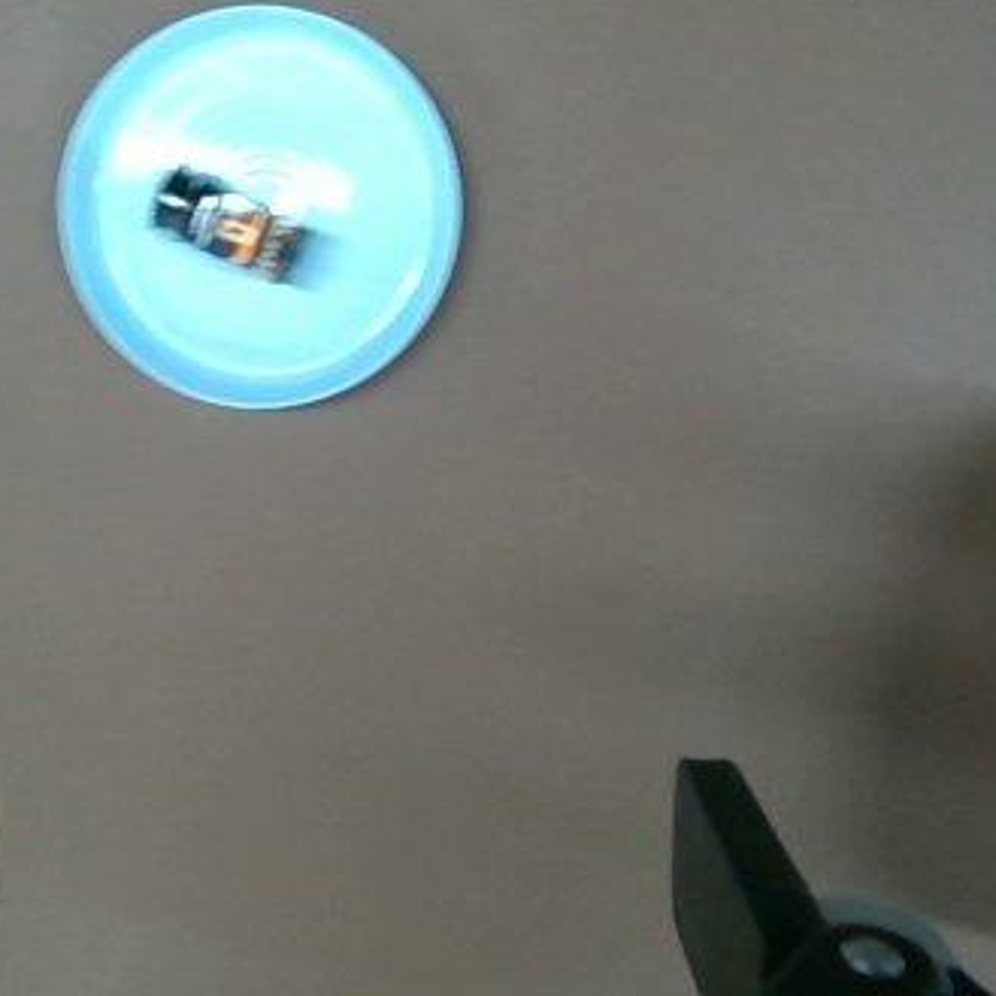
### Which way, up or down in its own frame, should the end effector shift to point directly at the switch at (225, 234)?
up

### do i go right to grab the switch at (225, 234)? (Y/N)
N

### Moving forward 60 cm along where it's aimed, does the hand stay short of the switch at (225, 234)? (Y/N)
N

